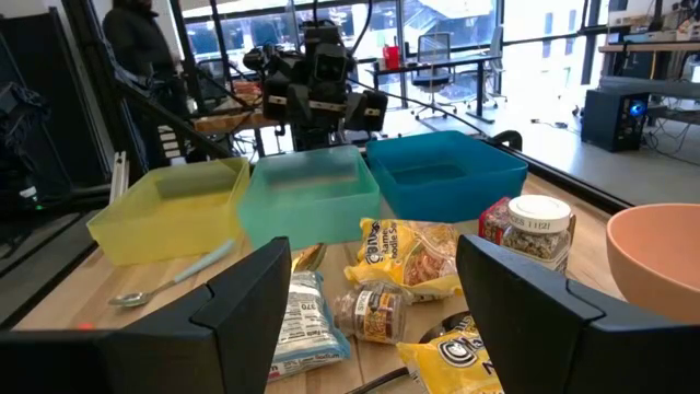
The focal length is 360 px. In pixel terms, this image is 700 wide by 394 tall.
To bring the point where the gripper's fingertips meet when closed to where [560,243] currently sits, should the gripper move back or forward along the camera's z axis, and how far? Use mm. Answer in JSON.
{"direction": "forward", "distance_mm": 161}

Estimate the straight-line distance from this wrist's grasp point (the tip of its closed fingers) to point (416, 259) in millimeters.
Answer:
244

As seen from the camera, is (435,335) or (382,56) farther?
(382,56)

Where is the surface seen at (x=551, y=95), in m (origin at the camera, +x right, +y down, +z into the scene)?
(2.629, -1.285, 4.559)

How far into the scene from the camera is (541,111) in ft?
14.19

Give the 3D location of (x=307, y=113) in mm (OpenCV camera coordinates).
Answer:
(-54, -110, 480)

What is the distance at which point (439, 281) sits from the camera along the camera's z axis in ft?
1.05

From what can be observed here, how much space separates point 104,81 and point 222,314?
2.384 feet

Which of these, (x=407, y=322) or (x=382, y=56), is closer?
(x=407, y=322)

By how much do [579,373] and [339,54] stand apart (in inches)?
20.37

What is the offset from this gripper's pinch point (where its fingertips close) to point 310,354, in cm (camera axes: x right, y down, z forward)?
(-4.0, 10.3, 16.5)

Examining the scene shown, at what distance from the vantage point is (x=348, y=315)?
0.30m

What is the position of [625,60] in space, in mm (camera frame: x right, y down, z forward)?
(2705, -1314, 3438)

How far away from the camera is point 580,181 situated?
0.53 metres

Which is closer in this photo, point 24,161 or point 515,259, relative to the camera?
point 515,259

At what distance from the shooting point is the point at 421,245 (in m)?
0.35

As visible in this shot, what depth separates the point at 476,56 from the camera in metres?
4.52

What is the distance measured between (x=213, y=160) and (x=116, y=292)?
0.33 m

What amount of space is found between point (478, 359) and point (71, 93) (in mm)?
2880

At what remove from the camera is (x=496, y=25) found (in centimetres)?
440.0

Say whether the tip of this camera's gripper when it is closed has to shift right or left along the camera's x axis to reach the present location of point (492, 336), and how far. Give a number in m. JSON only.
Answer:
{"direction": "right", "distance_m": 0.025}

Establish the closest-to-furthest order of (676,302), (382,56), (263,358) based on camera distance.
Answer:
(263,358), (676,302), (382,56)

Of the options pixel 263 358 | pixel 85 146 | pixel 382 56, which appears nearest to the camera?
pixel 263 358

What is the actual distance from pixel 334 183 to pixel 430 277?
1.270 feet

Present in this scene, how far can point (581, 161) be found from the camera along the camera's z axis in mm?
2971

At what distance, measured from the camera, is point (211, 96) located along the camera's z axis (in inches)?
75.89

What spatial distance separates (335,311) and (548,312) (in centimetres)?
26.2
